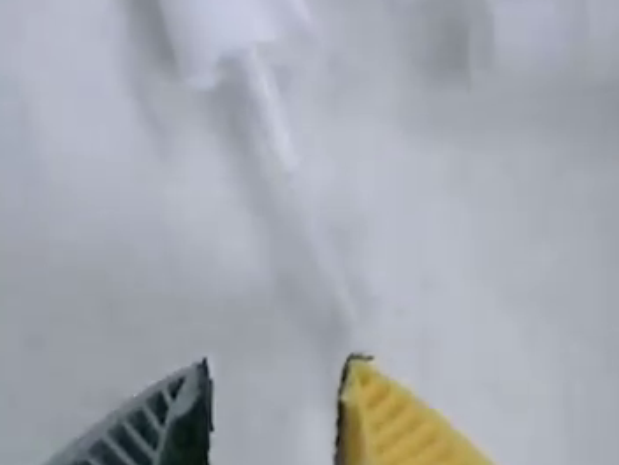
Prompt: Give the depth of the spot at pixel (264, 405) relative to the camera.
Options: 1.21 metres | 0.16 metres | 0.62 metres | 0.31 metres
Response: 0.16 metres

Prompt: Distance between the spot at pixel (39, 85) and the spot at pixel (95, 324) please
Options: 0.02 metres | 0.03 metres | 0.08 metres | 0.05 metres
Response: 0.05 metres

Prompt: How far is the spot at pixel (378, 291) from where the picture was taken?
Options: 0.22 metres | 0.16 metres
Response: 0.16 metres

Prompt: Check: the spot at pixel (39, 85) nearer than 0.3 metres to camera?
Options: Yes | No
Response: Yes

